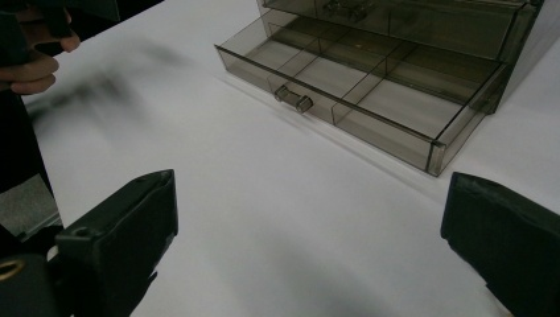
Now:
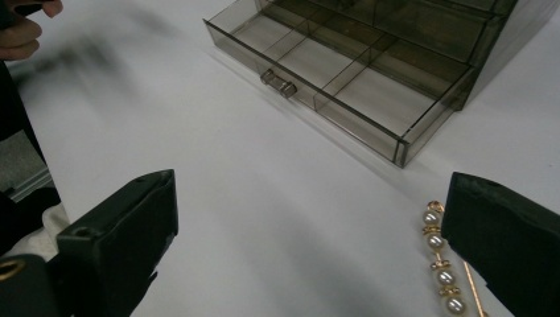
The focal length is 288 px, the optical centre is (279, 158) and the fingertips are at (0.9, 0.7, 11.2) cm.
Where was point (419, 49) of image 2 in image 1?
[440, 53]
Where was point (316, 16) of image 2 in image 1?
[327, 34]
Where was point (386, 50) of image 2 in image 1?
[404, 60]
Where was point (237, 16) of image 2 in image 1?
[247, 41]
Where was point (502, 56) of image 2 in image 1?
[533, 52]
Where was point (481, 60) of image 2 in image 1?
[514, 54]
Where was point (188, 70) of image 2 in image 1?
[199, 95]
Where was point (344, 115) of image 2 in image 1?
[365, 127]
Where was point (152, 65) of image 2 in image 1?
[164, 92]
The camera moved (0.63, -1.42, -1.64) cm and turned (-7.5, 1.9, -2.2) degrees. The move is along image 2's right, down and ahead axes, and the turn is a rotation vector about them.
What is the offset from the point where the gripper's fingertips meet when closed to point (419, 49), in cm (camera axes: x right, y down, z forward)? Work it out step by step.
Same point in image 1: (440, 53)
Lens distortion: small
Without the rotation = (440, 53) rotated by (7.5, -1.9, 2.2) degrees = (441, 17)
Shift in y = 17 - 49 = -32 px
Pixels from centre = 17 - 158 = -141 px
Depth = (focal length · move down - pixels from centre · move ahead) / shift = (288 · (-1.42) - (-141) · (-1.64)) / (-32) = (-408.96 - 231.24) / (-32) = -640.2 / (-32) = 20.0 cm
Right of the camera = (x - centre x) · depth / focal length = (419 - 279) · 20.0 / 288 = 9.7 cm
Down from the camera = (y - centre y) · depth / focal length = (49 - 158) · 20.0 / 288 = -7.6 cm
From the fingertips = (right, down, depth) - fingertips = (9.7, -7.6, 20.0) - (0.9, 0.7, 11.2) = (8.8, -8.3, 8.8) cm
Between the fingers? no
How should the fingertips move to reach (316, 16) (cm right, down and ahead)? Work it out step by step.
Same point in image 1: (327, 34)
Lens distortion: small
Without the rotation = (327, 34) rotated by (7.5, -1.9, 2.2) degrees = (326, -11)
Shift in y = -11 - 16 = -27 px
Pixels from centre = -11 - 158 = -169 px
Depth = (focal length · move down - pixels from centre · move ahead) / shift = (288 · (-1.42) - (-169) · (-1.64)) / (-27) = (-408.96 - 277.16) / (-27) = -686.12 / (-27) = 25.4 cm
Right of the camera = (x - centre x) · depth / focal length = (316 - 279) · 25.4 / 288 = 3.3 cm
Down from the camera = (y - centre y) · depth / focal length = (16 - 158) · 25.4 / 288 = -12.5 cm
From the fingertips = (right, down, depth) - fingertips = (3.3, -12.5, 25.4) - (0.9, 0.7, 11.2) = (2.4, -13.2, 14.2) cm
Between the fingers? no
